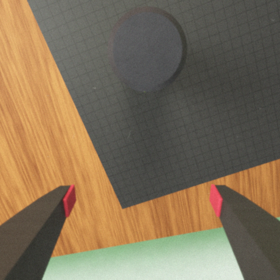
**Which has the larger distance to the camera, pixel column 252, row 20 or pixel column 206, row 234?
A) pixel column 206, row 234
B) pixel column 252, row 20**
A) pixel column 206, row 234

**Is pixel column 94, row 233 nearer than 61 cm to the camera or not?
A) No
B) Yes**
B) Yes

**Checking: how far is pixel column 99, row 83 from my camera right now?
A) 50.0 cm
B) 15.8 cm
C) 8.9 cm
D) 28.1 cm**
D) 28.1 cm

